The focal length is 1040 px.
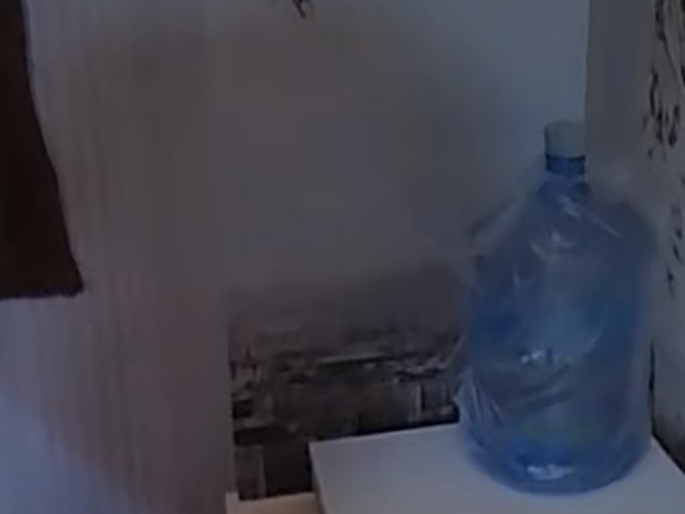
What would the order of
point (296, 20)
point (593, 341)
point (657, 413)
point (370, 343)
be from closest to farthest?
point (593, 341), point (657, 413), point (370, 343), point (296, 20)

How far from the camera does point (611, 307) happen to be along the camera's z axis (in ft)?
4.283

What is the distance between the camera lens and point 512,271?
134.3 cm

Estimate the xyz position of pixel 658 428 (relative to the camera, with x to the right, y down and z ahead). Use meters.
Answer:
(0.461, 0.250, 1.490)

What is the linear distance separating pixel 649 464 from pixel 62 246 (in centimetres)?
147.1

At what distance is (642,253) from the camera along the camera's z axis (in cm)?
153.5

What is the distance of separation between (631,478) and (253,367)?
73.9cm

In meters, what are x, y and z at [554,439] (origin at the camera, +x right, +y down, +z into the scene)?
(0.287, 0.247, 1.398)

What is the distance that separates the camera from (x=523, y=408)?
4.594 ft

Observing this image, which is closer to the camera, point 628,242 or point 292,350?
point 628,242

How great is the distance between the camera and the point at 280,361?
6.399 feet

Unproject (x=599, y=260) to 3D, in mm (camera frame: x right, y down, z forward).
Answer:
(321, 5, 1280)

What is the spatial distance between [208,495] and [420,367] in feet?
1.636

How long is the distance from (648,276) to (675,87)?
314 mm

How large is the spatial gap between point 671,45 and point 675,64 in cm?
3.5

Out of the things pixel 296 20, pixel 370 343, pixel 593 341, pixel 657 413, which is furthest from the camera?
pixel 296 20

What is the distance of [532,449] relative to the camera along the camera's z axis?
1.399 metres

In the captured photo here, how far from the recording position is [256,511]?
5.201ft

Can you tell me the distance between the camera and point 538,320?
134.3cm

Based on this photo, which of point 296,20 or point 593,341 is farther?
point 296,20

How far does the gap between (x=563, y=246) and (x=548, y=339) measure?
0.411 feet

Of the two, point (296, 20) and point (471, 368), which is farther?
point (296, 20)

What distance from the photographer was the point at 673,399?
1.470 metres
